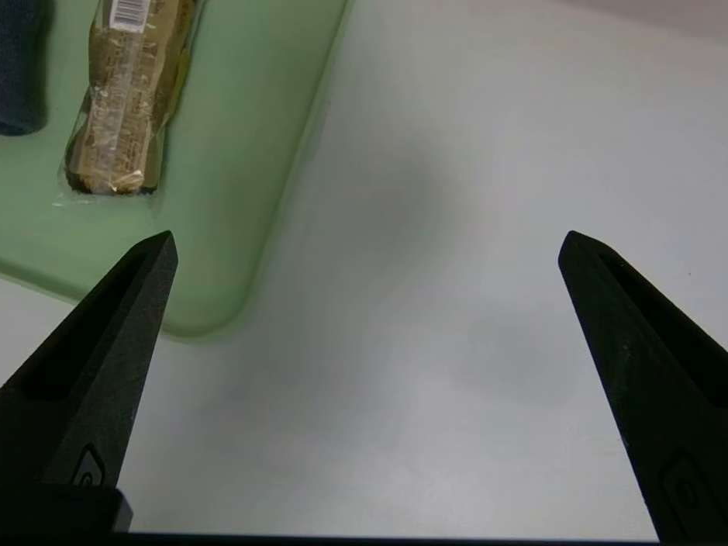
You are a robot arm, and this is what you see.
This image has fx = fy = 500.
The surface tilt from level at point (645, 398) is 90 degrees.
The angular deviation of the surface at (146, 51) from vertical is 78 degrees.
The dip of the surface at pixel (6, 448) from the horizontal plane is 57 degrees.
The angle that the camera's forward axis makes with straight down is 3 degrees.
